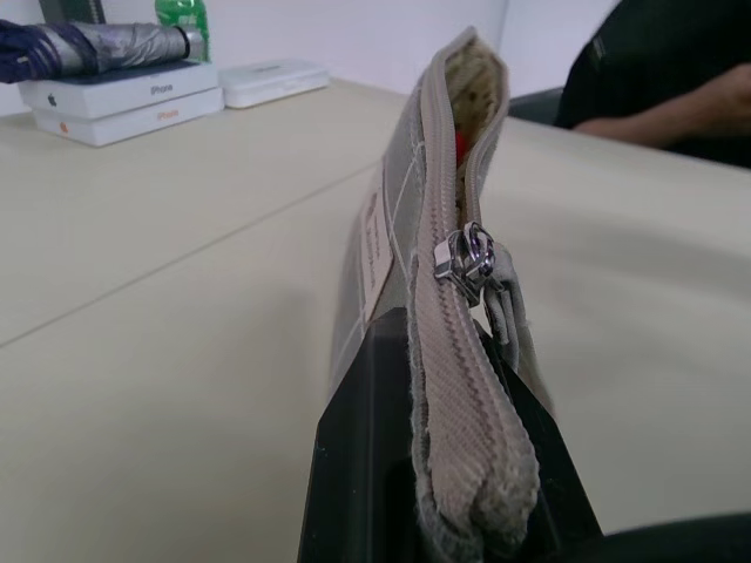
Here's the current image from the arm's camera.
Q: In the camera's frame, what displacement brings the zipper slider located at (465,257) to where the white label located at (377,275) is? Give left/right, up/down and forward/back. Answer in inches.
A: Left 0.6 inches, then down 0.1 inches, then forward 1.9 inches.
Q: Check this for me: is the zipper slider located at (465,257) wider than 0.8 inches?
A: No.
